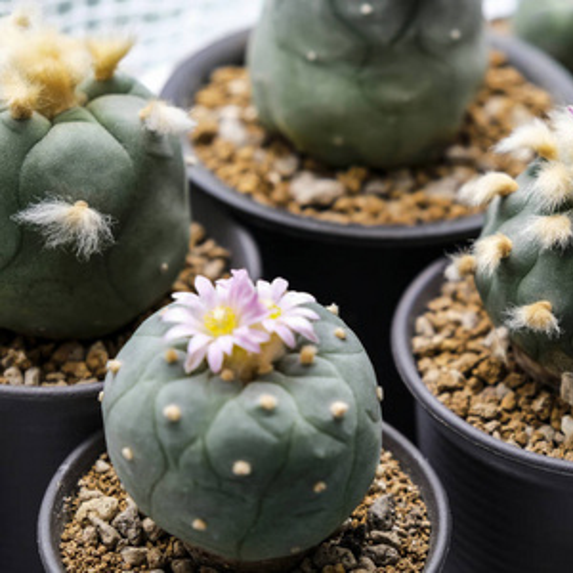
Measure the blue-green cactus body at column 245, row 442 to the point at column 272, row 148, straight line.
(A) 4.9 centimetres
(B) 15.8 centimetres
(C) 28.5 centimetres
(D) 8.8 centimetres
(B) 15.8 centimetres
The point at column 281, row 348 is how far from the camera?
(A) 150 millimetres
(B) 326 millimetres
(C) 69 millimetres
(B) 326 millimetres
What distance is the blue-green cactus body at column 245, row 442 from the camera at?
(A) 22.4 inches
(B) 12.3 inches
(B) 12.3 inches
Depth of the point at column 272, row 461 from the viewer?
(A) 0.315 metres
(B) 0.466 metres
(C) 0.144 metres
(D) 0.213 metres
(A) 0.315 metres
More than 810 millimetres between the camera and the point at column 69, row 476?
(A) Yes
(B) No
(B) No
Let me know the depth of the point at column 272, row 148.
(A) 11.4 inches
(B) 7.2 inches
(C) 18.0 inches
(C) 18.0 inches
